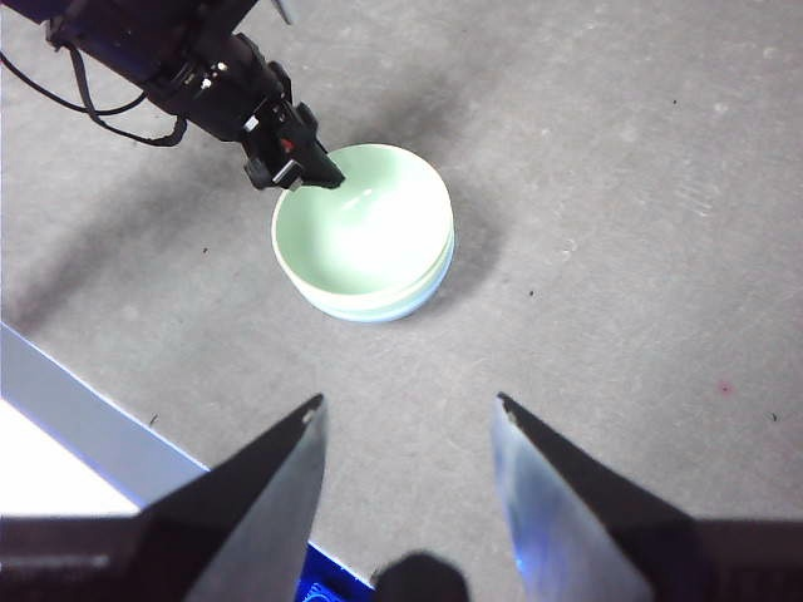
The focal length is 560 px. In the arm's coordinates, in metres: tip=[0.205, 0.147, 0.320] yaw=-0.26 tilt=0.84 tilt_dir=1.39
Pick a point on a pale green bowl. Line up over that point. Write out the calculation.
Pale green bowl: pixel (358, 245)
Where the gripper would land: (441, 529)
Offset right in the image ~ -0.068 m
Offset up in the image ~ 0.219 m
Image right, in the arm's axes = (cos(yaw), sin(yaw)) = (cos(-0.26), sin(-0.26)) = (0.966, -0.257)
Image up, in the arm's axes = (-sin(yaw), cos(yaw)) = (0.257, 0.966)
Move = offset right * image right + offset up * image up = -0.068 * (0.966, -0.257) + 0.219 * (0.257, 0.966) = (-0.009, 0.229) m
Goal = tip + move = (0.205, 0.147) + (-0.009, 0.229) = (0.196, 0.376) m
Length of the move = sqrt((-0.009)**2 + 0.229**2) = 0.229 m
Lined up before the move (within 0.02 m)? 0.229 >= 0.02, so no
